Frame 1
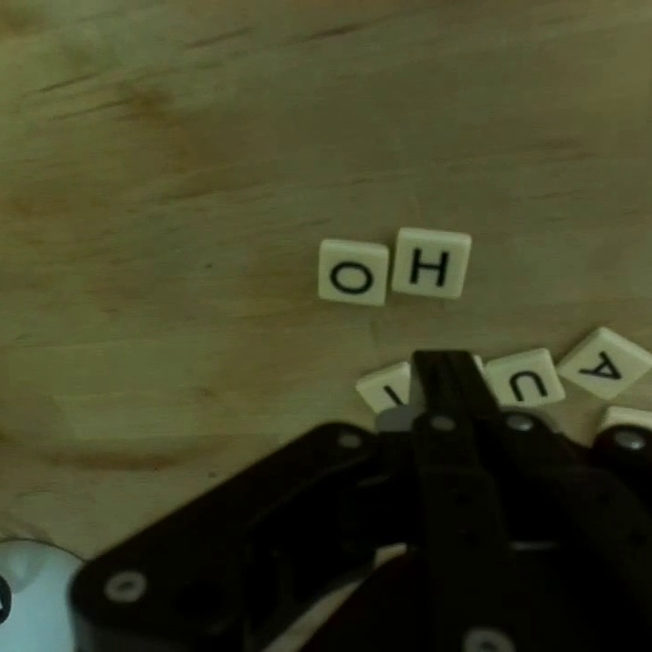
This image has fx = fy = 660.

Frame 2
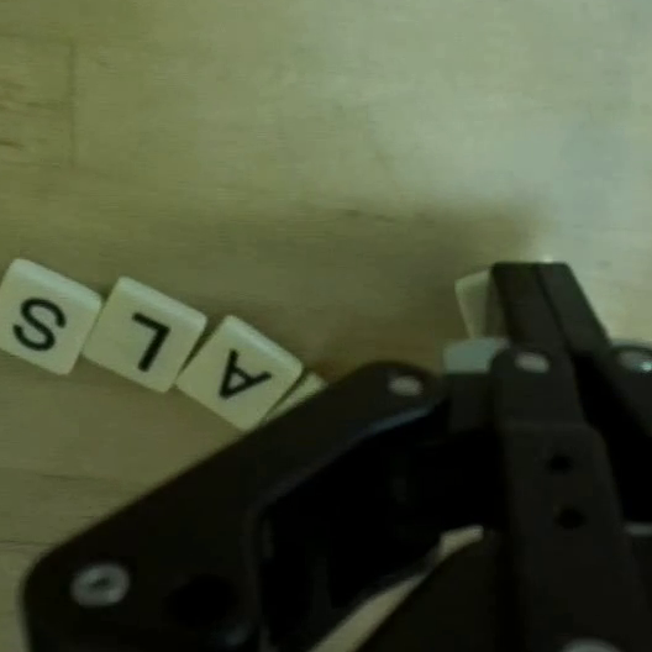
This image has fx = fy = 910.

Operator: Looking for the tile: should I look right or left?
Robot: left
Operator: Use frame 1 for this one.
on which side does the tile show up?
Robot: right
